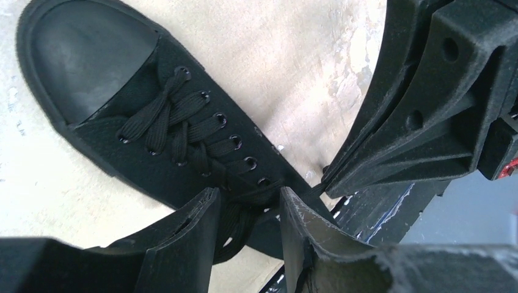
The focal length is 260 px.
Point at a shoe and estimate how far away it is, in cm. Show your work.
Location: (137, 107)
Edge pixels: (117, 177), (204, 71)
Size in the image = √((204 - 117)² + (177 - 71)²) = 137 px
Real size ≈ 8.1 cm
Depth = focal length × real size / size in the image = 260 × 8.1 / 137 = 15.4 cm
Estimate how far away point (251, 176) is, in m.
0.164
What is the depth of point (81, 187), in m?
0.169
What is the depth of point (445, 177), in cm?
14.5
